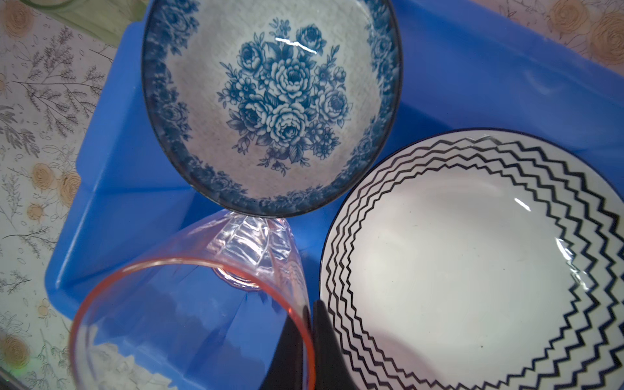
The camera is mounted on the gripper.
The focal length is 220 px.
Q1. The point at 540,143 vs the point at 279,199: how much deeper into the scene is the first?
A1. Depth difference is 2.5 centimeters.

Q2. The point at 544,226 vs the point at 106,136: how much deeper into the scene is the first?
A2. Depth difference is 3.9 centimeters.

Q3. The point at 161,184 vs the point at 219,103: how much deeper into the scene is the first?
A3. Depth difference is 3.8 centimeters.

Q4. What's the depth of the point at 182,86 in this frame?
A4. Somewhere near 11.5 centimeters.

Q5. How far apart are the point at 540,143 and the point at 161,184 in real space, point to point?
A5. Somewhere around 26.7 centimeters.

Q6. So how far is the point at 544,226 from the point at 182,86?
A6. I'd say 25.9 centimeters.

